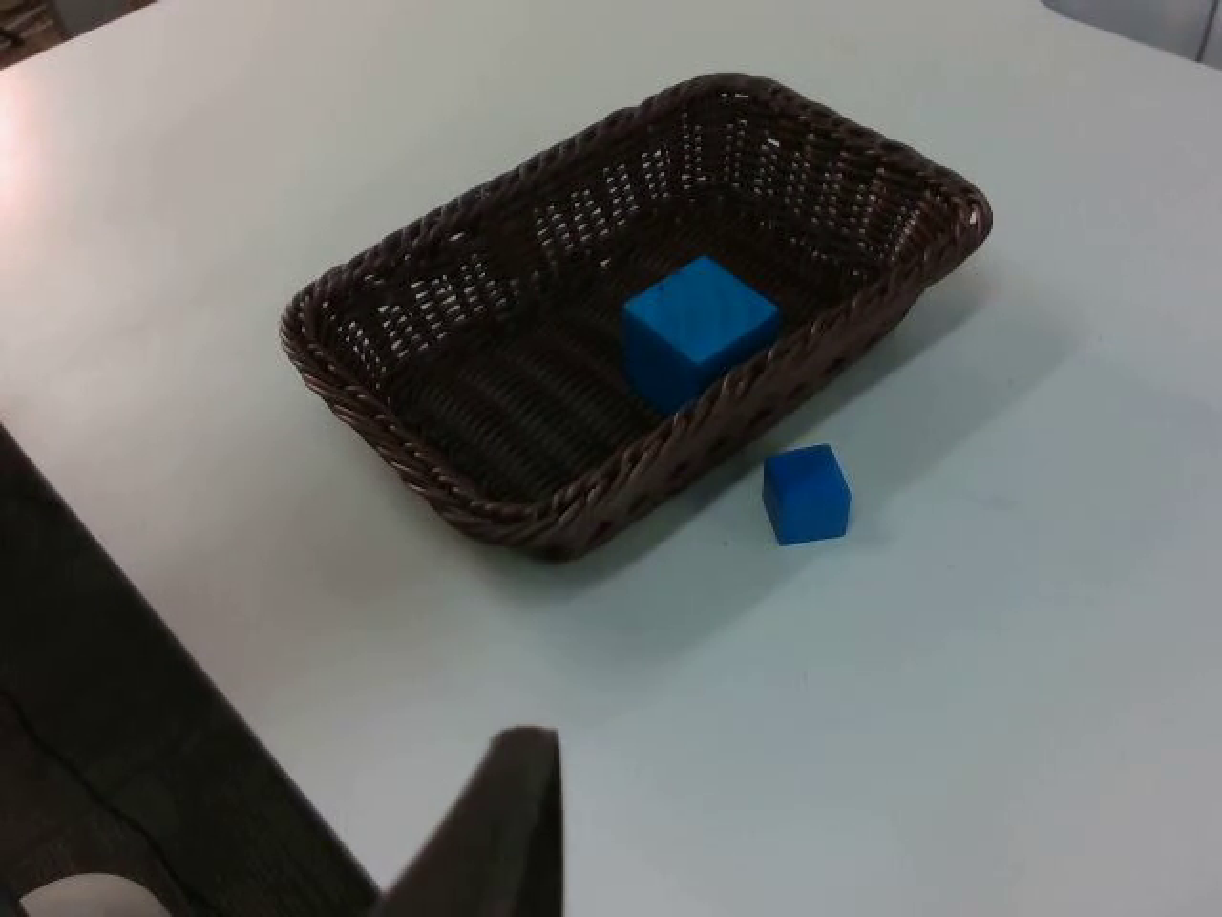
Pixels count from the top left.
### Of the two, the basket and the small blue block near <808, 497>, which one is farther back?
Between the basket and the small blue block near <808, 497>, the more distant from the lens is the basket.

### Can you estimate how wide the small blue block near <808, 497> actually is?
The small blue block near <808, 497> is roughly 37 mm across.

